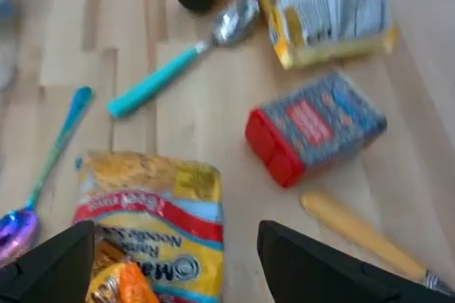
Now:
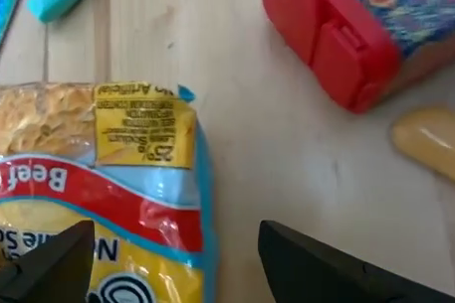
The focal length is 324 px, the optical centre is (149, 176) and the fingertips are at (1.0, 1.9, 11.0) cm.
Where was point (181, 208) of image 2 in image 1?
[216, 223]
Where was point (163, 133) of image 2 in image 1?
[208, 186]
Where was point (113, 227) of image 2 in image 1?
[180, 230]
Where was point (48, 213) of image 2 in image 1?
[145, 220]
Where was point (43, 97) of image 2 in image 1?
[145, 161]
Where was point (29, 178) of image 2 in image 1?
[135, 201]
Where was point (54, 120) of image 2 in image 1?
[153, 173]
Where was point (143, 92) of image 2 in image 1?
[201, 166]
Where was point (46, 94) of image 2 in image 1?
[147, 160]
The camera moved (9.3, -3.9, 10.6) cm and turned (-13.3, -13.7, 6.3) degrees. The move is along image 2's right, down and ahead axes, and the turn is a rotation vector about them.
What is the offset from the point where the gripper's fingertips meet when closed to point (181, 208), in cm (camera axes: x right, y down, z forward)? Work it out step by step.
In image 1: (216, 223)
Lens distortion: small
With the camera's turn undone = (216, 223) rotated by (13.3, 13.7, -6.3) degrees = (303, 135)
Disparity in x = 303 - 181 = 122 px
Pixels from centre = 303 - 149 = 154 px
Depth = (focal length * move right - pixels from centre * move ahead) / disparity = (324 * 9.3 - 154 * 10.6) / 122 = (3013.2 - 1632.4) / 122 = 1380.8 / 122 = 11.3 cm
Right of the camera = (x - centre x) * depth / focal length = (181 - 149) * 11.3 / 324 = 1.1 cm
Down from the camera = (y - centre y) * depth / focal length = (208 - 176) * 11.3 / 324 = 1.1 cm
From the fingertips = (right, down, depth) - fingertips = (1.1, 1.1, 11.3) - (1.0, 1.9, 11.0) = (0.1, -0.8, 0.3) cm
Is that point where the fingertips would close? maybe
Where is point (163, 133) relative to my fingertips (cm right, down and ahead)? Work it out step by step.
In image 1: (208, 186)
Lens distortion: small
With the camera's turn undone = (208, 186) rotated by (13.3, 13.7, -6.3) degrees = (293, 96)
Disparity in x = 293 - 163 = 130 px
Pixels from centre = 293 - 149 = 144 px
Depth = (focal length * move right - pixels from centre * move ahead) / disparity = (324 * 9.3 - 144 * 10.6) / 130 = (3013.2 - 1526.4) / 130 = 1486.8 / 130 = 11.4 cm
Right of the camera = (x - centre x) * depth / focal length = (163 - 149) * 11.4 / 324 = 0.5 cm
Down from the camera = (y - centre y) * depth / focal length = (133 - 176) * 11.4 / 324 = -1.5 cm
From the fingertips = (right, down, depth) - fingertips = (0.5, -1.5, 11.4) - (1.0, 1.9, 11.0) = (-0.5, -3.4, 0.4) cm
Is that point where the fingertips would close? no
